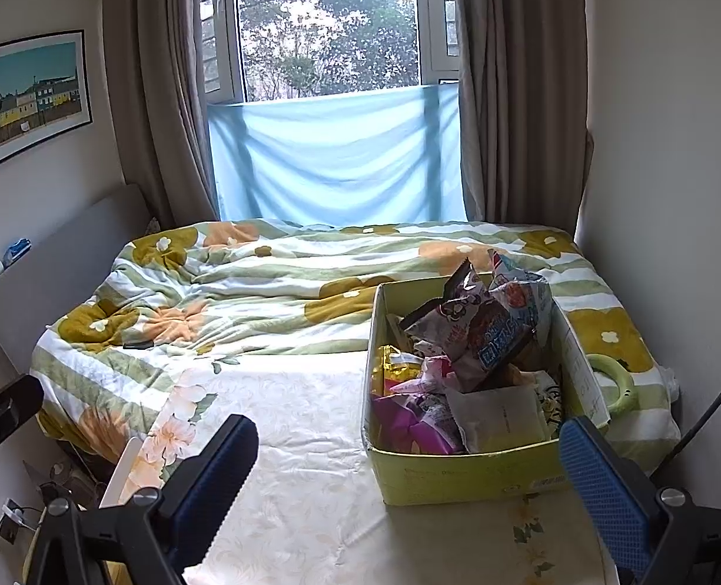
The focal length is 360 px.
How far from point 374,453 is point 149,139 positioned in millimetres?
1798

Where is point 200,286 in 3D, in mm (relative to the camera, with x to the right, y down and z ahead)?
(-612, -32, 1283)

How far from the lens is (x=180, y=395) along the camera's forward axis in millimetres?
573

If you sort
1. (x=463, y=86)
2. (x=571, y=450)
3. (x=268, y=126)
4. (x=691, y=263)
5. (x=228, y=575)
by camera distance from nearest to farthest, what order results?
(x=571, y=450) → (x=228, y=575) → (x=691, y=263) → (x=463, y=86) → (x=268, y=126)

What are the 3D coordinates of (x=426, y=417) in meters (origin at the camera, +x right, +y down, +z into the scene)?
(0.066, 0.129, 0.351)

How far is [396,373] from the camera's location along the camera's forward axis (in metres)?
0.449

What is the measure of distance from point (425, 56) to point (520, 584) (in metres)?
1.778

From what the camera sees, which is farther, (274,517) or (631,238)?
(631,238)

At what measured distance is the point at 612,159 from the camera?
105.3 centimetres

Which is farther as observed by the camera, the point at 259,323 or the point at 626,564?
the point at 259,323

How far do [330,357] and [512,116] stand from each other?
1277mm

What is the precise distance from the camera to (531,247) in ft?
4.007

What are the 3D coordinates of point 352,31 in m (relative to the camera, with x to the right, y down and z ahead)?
(-0.077, -1.211, 1.347)

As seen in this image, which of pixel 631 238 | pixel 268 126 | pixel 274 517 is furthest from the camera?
pixel 268 126

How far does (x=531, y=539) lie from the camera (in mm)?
294

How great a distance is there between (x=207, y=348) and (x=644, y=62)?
1647 mm

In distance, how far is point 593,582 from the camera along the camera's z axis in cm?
22.1

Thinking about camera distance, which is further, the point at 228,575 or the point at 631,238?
the point at 631,238

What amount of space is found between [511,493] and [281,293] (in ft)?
3.162

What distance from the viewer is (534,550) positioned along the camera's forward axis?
0.280 meters

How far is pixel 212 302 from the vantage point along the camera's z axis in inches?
47.13

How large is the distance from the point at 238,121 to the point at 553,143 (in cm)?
147.8

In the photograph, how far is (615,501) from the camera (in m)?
0.061
